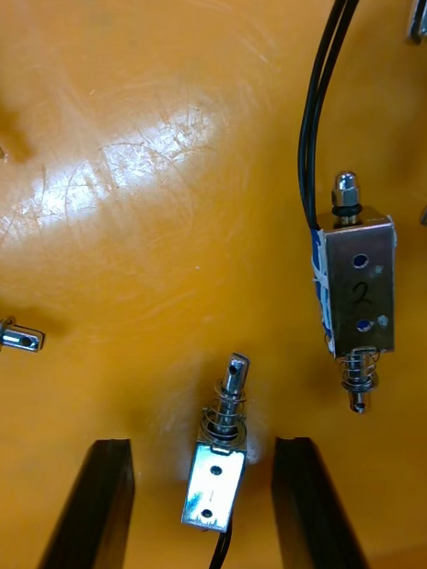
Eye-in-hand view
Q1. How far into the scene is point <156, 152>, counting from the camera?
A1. 83 mm.

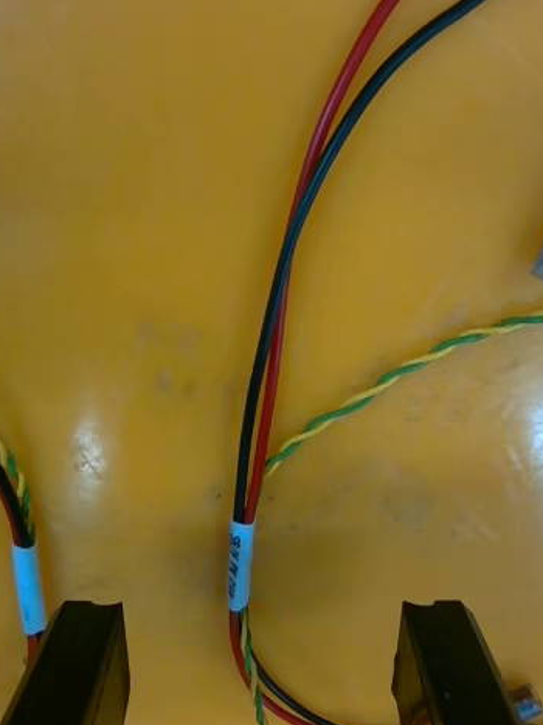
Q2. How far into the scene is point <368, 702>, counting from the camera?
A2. 150 mm.

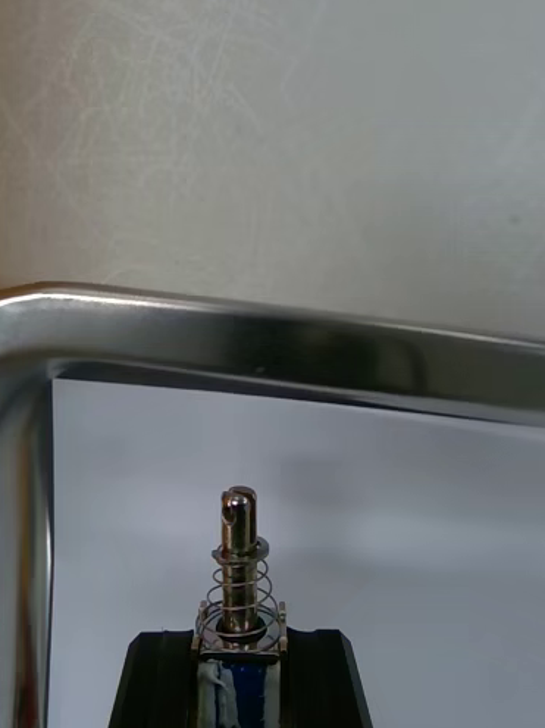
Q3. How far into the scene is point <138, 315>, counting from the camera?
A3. 90 mm.

